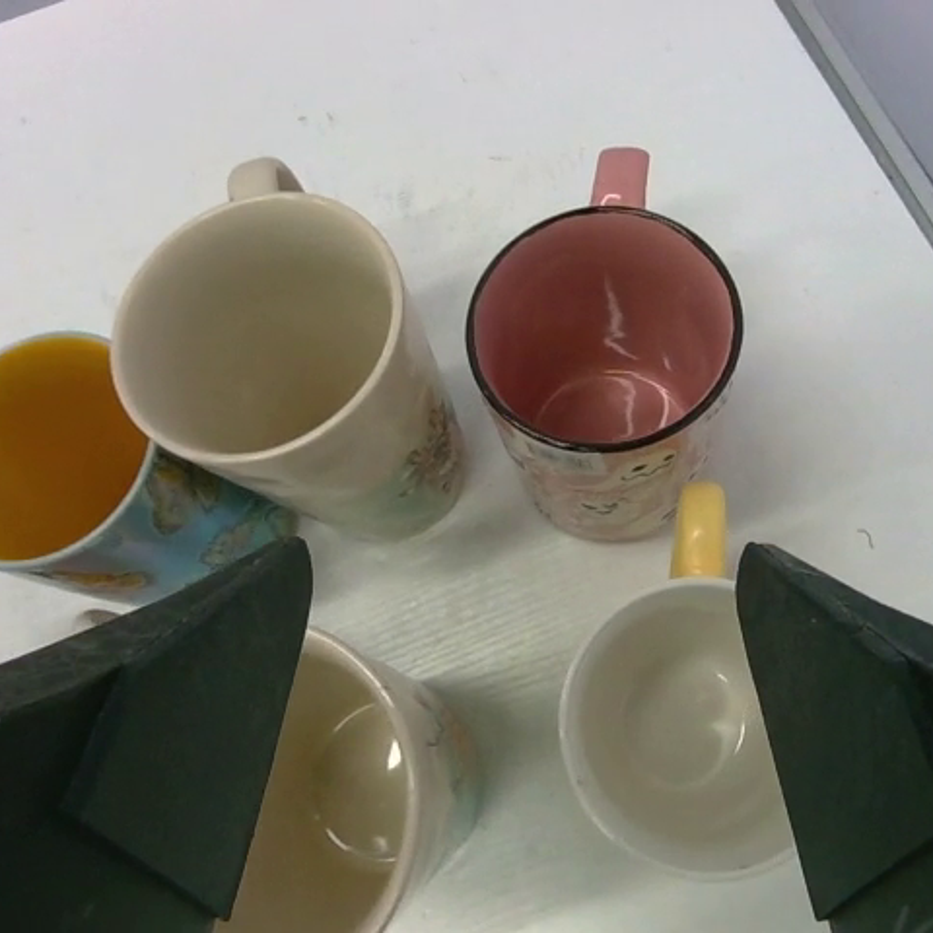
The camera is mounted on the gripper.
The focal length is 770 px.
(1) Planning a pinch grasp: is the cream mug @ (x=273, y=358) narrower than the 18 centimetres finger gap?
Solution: yes
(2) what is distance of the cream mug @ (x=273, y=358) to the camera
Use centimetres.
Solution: 29.7 centimetres
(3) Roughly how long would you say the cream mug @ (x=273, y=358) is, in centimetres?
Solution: 13.8 centimetres
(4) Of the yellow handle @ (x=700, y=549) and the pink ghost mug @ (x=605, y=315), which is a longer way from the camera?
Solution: the pink ghost mug
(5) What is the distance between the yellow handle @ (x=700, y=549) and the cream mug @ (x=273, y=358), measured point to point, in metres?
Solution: 0.177 metres
